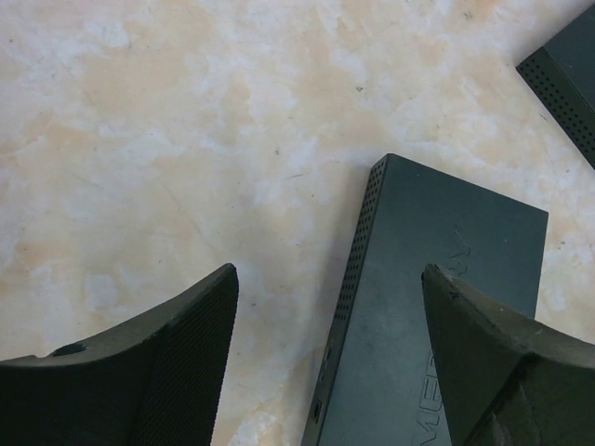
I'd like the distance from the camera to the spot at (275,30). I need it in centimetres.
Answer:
22.9 centimetres
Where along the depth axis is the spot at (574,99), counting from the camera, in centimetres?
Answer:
23.5 centimetres
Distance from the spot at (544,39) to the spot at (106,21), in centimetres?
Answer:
27.6 centimetres
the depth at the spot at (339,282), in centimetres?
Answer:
21.0 centimetres
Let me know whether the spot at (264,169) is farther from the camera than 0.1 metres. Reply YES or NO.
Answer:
YES
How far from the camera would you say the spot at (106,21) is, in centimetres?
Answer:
21.3 centimetres
